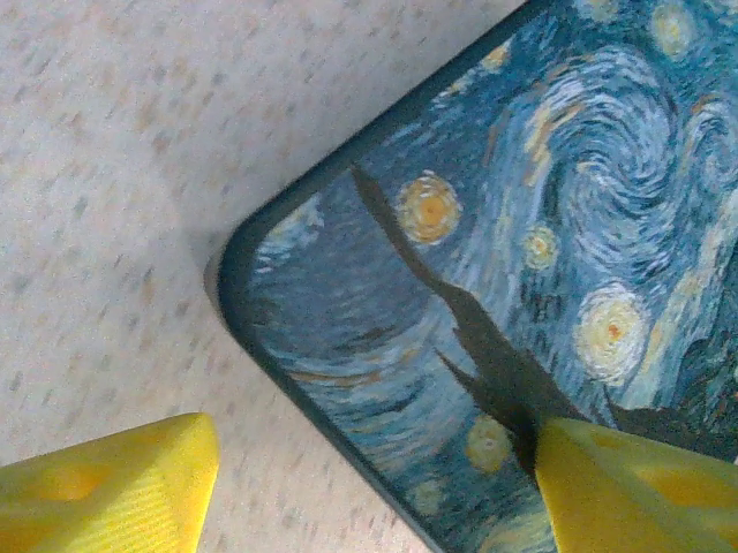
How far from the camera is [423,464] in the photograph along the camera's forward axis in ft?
0.295

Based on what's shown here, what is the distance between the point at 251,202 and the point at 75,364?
0.068m

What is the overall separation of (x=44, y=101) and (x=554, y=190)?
5.29 inches

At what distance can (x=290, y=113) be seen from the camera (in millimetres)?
148

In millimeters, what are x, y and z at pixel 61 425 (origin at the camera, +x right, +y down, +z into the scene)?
(-85, 41, 122)

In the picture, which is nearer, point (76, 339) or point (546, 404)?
point (546, 404)

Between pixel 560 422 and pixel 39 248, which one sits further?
pixel 39 248

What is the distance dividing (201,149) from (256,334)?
0.259ft

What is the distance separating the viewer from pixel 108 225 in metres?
0.127

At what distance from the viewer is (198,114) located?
13.7cm

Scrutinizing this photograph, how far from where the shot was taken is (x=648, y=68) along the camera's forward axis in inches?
4.14

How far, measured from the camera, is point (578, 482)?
0.248 feet

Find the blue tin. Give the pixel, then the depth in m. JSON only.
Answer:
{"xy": [554, 207], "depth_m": 0.097}

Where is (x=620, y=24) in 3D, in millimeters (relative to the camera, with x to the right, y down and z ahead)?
(58, -57, 101)

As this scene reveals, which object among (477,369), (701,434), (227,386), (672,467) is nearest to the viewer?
(672,467)

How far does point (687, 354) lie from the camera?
0.111m

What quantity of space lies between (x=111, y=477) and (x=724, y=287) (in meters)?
0.146

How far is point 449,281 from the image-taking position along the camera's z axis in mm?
91
